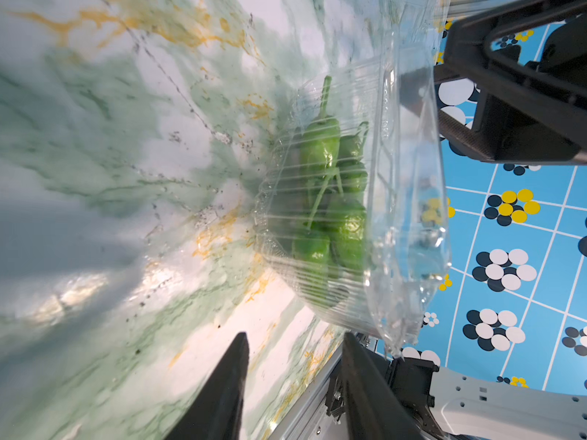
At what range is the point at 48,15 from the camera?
0.058 m

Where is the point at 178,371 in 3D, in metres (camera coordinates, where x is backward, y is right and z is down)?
(-0.124, -0.057, 0.070)

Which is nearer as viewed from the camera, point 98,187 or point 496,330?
point 98,187

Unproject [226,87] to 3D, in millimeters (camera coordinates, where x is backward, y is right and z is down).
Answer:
(-108, -30, -56)

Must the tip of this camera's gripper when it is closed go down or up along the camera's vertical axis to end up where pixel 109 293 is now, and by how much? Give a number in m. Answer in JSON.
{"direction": "up", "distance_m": 0.022}

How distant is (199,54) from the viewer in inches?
3.69

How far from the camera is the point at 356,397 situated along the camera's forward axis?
0.078m

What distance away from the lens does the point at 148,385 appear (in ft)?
0.364

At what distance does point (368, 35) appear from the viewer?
22.7 cm

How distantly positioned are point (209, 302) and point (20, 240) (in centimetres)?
8.1

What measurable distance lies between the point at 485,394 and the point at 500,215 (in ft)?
1.422

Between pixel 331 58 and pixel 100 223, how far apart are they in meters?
0.179

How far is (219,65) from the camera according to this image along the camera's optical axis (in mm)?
103

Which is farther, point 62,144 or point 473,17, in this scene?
point 473,17

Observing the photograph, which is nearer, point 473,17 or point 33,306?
point 33,306

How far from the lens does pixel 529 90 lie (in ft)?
0.319

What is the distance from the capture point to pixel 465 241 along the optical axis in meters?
0.655

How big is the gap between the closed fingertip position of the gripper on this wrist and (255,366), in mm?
110

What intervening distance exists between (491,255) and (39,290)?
799 millimetres

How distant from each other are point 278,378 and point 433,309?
24.65 inches

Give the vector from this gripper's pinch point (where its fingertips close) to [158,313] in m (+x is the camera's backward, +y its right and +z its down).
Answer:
(-0.009, -0.056, -0.008)

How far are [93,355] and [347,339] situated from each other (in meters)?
0.091

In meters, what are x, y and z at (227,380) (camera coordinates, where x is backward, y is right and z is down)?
(-0.071, -0.019, 0.042)

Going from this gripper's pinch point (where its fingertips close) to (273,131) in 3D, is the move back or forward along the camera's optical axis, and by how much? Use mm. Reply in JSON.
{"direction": "forward", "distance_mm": 45}

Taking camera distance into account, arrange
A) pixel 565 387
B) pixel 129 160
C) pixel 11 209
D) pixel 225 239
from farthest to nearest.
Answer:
pixel 565 387
pixel 225 239
pixel 129 160
pixel 11 209

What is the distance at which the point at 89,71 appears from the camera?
0.222 feet

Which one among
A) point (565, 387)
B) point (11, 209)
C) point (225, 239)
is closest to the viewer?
point (11, 209)
